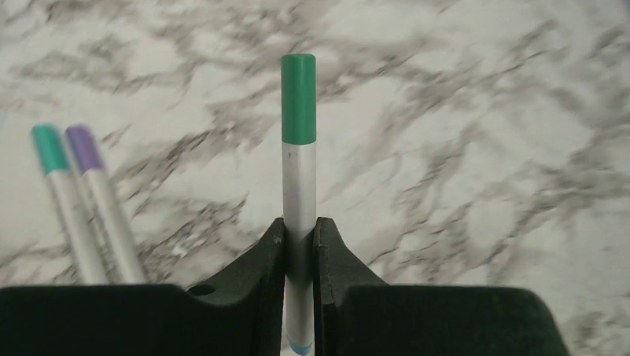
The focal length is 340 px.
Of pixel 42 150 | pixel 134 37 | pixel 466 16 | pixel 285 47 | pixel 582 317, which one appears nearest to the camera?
pixel 42 150

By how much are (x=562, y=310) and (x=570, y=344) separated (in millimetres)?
30

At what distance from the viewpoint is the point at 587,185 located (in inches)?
14.16

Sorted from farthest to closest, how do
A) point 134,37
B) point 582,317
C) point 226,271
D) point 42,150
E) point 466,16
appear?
point 466,16 → point 582,317 → point 134,37 → point 42,150 → point 226,271

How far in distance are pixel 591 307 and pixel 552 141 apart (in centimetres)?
16.9

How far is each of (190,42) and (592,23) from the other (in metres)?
0.49

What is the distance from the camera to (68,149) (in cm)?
21.3

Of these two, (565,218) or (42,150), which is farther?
(565,218)

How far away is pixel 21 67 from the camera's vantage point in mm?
216

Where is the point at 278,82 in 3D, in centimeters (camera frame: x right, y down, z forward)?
(-2.9, -7.5, 27.1)

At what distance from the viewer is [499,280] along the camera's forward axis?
295 mm

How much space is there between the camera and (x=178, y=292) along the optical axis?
37 millimetres

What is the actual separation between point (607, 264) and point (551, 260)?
0.260ft

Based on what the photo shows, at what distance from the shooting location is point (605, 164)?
0.38 meters

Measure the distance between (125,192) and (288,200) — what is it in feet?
0.48

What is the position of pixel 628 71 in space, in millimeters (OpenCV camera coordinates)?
(407, -138, 435)

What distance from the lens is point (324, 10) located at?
30.2 centimetres

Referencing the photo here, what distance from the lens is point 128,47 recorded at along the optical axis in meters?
0.24

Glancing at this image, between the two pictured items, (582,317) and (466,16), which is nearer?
(582,317)

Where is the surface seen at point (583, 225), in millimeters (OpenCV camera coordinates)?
(279, 50, 345)

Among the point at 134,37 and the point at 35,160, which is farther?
the point at 134,37

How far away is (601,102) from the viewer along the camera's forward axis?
1.317 ft

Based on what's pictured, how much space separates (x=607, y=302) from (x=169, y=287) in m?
0.44
